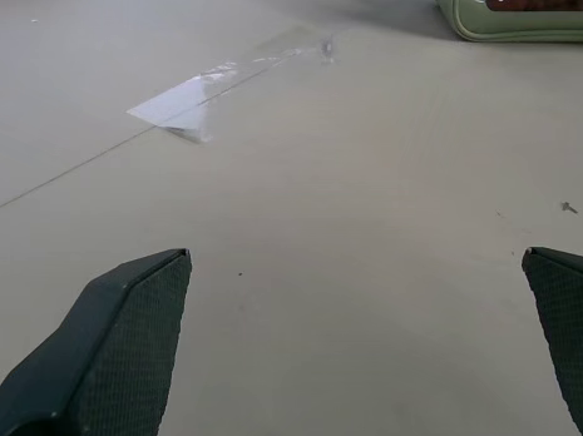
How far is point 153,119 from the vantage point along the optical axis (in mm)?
292

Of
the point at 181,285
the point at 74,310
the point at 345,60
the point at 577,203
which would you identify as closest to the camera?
the point at 74,310

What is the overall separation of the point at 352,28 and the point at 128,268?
367mm

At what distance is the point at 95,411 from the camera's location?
6.1 centimetres

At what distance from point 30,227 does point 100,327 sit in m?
0.184

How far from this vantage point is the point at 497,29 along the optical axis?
389 millimetres

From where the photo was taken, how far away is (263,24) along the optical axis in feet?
1.313

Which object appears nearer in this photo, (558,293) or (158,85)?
(558,293)

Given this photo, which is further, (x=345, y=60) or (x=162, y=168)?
(x=345, y=60)

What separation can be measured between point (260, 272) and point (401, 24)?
0.995 ft

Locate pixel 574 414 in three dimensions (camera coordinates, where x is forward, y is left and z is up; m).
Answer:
(0.080, -0.048, -0.033)

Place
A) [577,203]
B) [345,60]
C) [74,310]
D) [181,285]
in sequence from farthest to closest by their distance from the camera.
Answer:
[345,60] → [577,203] → [181,285] → [74,310]

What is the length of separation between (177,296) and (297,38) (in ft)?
1.077

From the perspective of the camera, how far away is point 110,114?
29.4cm

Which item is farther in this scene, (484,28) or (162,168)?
(484,28)

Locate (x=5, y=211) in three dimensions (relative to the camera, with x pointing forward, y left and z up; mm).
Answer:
(231, 132, 3)

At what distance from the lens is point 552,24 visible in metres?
0.386

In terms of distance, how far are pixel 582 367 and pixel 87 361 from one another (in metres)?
0.076

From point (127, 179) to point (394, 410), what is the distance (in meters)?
0.176

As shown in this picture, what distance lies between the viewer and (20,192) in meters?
0.241

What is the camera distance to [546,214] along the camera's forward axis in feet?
0.773

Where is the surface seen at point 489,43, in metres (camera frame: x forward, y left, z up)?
(0.396, -0.161, 0.143)

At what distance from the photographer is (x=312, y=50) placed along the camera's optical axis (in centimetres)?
36.7
